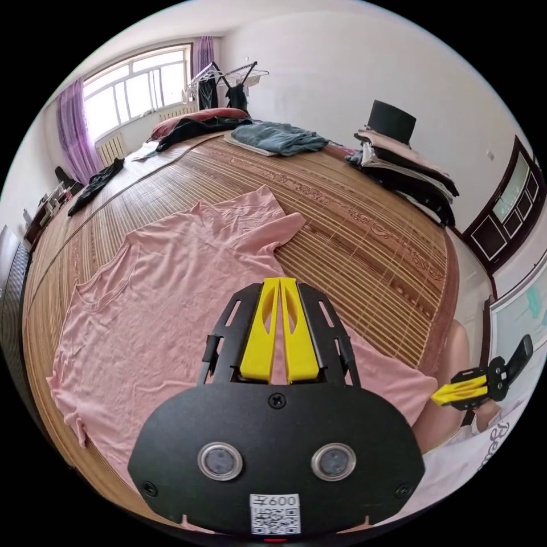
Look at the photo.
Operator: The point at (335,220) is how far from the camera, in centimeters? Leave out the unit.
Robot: 40
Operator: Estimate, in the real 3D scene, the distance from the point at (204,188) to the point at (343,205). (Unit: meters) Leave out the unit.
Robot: 0.45
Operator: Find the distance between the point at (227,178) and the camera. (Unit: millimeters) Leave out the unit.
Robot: 496
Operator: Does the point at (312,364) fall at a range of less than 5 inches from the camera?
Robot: yes
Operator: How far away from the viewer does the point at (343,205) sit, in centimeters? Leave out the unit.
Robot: 42
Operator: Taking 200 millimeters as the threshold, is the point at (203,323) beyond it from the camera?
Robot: yes
